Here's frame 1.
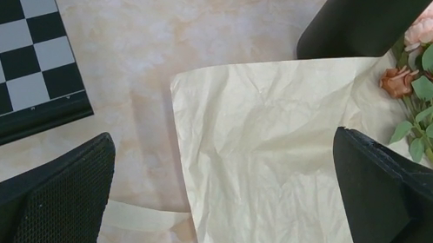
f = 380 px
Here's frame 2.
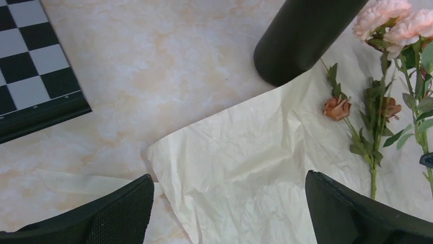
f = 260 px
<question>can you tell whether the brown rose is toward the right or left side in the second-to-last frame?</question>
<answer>Right.</answer>
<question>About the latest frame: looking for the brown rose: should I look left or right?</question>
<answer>Right.</answer>
